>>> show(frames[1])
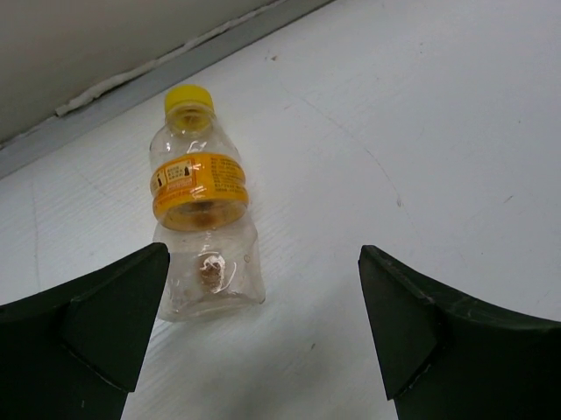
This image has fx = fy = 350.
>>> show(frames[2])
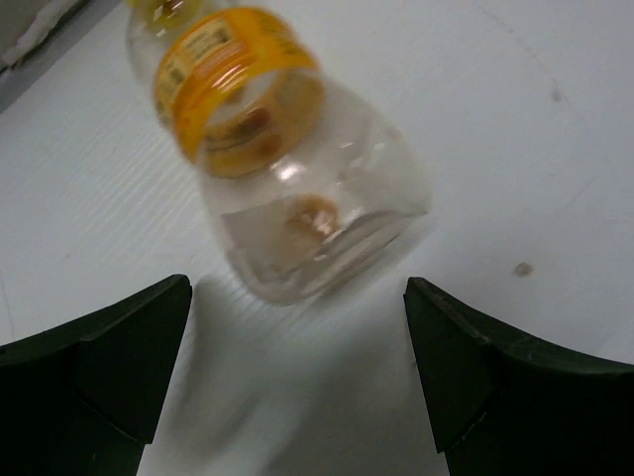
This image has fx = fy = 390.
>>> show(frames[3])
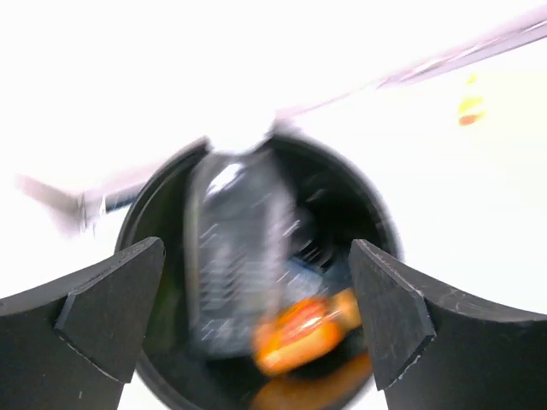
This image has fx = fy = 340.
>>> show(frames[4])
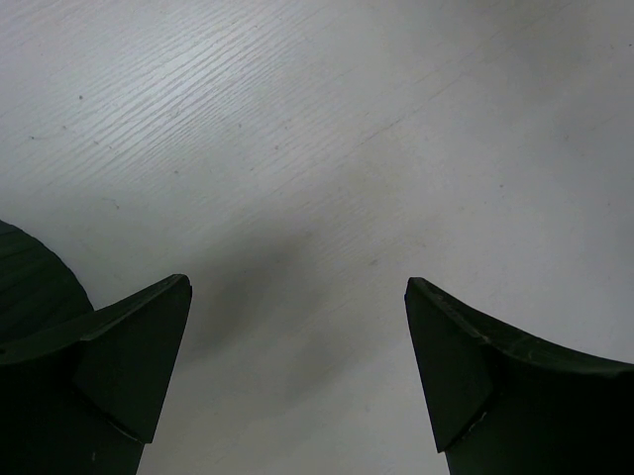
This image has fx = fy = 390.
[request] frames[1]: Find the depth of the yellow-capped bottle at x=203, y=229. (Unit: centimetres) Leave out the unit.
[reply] 21.0
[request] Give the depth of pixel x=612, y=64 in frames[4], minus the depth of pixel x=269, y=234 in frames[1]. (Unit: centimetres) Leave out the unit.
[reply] 5.6
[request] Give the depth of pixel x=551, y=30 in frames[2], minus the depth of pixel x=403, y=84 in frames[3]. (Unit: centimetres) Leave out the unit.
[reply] -42.2
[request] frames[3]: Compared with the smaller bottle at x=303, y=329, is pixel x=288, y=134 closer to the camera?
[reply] Yes
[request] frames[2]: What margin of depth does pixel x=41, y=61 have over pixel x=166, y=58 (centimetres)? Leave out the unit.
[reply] 8.4
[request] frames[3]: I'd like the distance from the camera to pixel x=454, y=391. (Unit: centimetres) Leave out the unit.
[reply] 6.8
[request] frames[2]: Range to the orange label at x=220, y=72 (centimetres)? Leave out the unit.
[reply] 11.2
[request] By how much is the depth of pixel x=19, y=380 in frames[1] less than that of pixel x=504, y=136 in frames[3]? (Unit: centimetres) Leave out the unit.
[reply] 44.7
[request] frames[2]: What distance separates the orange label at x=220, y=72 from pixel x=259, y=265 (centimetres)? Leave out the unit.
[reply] 7.2
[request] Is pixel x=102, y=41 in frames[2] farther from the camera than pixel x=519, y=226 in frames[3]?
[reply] No
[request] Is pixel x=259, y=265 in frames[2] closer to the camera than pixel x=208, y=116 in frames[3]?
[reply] Yes
